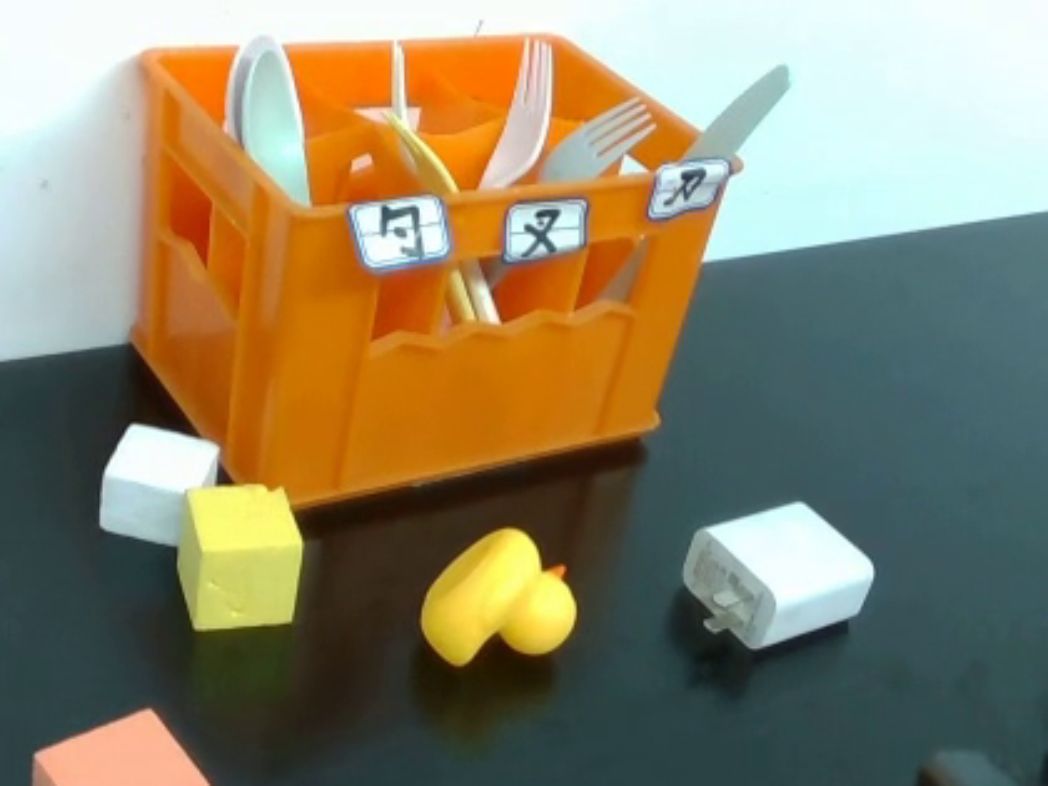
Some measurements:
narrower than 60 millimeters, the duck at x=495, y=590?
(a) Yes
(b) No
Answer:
a
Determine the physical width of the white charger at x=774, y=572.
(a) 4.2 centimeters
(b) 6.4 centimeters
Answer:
b
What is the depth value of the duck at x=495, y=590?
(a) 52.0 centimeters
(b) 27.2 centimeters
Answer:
a
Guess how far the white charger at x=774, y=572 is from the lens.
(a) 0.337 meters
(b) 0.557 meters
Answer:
b
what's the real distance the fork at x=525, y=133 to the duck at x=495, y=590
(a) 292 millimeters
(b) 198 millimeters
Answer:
b
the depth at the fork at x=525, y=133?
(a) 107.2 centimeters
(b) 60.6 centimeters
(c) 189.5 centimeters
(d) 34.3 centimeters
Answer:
b
